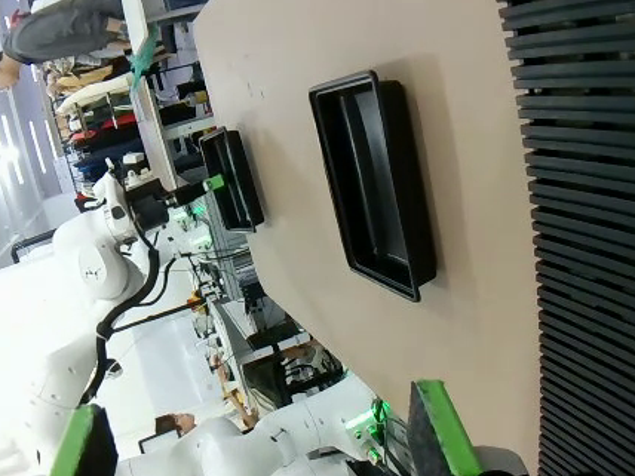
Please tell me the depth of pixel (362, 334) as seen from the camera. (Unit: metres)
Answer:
Roughly 0.7 m from the viewpoint.
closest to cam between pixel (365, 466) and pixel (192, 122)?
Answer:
Looks like pixel (365, 466).
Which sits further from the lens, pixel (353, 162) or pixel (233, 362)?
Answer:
I think pixel (233, 362).
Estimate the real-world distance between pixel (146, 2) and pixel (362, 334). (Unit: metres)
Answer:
Roughly 1.6 m.
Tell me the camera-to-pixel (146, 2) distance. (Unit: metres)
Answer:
Roughly 1.7 m.
